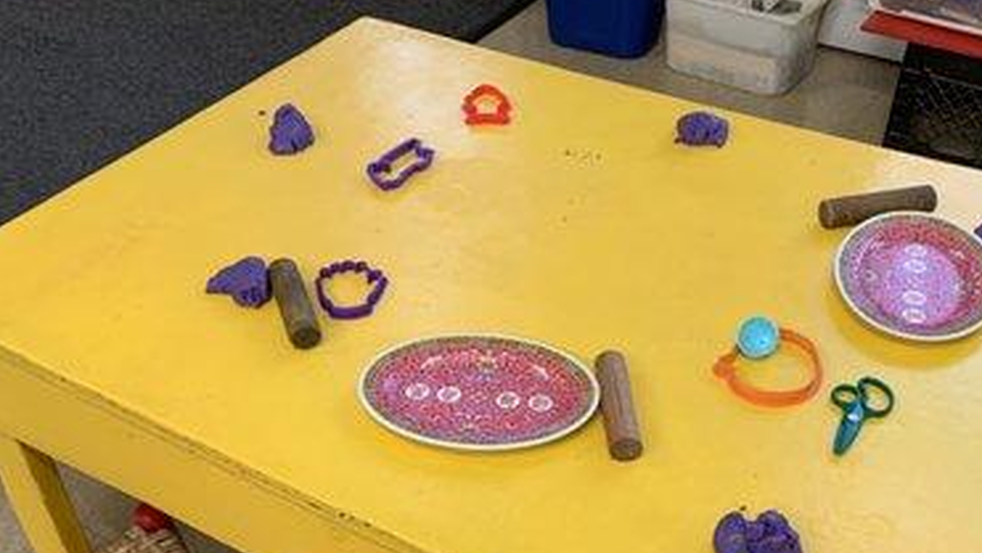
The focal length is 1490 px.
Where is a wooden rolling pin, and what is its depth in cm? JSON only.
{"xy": [874, 205], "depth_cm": 167.6}
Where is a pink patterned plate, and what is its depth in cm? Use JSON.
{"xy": [480, 392], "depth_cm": 147.5}
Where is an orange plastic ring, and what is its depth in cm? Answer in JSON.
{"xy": [774, 395], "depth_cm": 147.4}
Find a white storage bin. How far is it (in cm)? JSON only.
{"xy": [742, 22], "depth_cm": 320.1}
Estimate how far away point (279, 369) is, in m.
1.521
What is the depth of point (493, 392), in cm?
147.4
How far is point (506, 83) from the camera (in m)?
1.945
